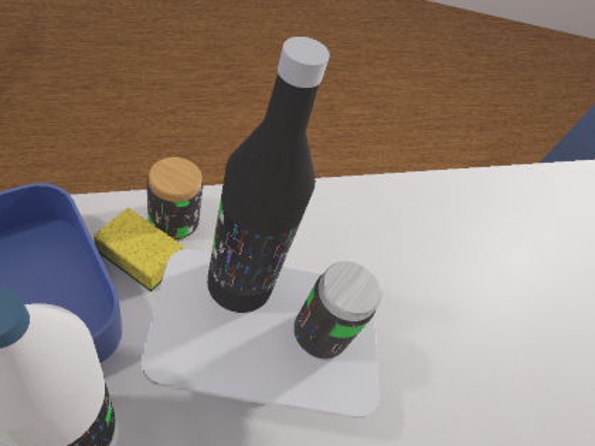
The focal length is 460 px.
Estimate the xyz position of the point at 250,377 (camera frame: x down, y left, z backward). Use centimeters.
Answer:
(15.7, 4.9, -46.3)

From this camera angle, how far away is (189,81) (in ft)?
7.357

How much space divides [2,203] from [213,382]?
36.2cm

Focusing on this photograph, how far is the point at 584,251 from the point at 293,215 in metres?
0.677

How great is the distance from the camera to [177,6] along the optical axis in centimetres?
261.8

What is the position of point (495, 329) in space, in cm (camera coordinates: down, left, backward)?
(15.4, -28.4, -69.7)

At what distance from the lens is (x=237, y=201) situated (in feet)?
1.201

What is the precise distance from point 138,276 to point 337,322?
0.964 ft

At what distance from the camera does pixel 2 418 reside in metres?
0.264

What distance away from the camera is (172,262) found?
519 mm

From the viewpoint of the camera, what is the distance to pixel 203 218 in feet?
2.256

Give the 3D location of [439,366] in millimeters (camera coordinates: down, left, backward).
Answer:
(193, -189, -638)

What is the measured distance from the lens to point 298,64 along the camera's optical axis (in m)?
0.285

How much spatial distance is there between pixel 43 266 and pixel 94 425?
0.969ft

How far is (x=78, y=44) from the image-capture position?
221.8 centimetres

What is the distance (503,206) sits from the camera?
0.864 meters
